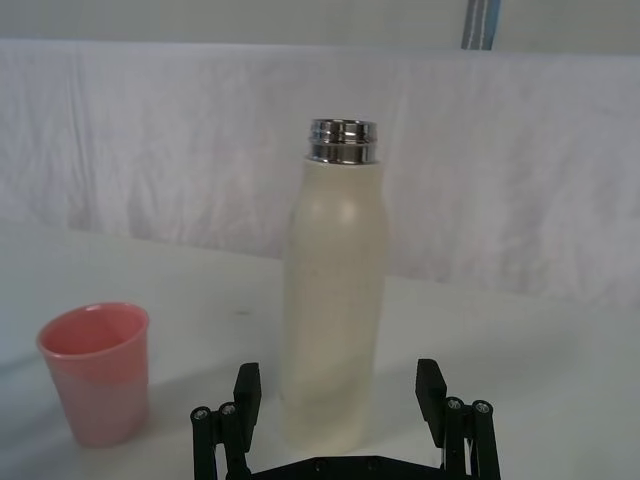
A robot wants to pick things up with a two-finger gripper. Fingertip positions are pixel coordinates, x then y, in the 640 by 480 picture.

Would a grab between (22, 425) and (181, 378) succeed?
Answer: No

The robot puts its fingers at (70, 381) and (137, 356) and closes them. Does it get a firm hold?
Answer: No

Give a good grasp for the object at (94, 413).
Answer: [[25, 380], [166, 343]]

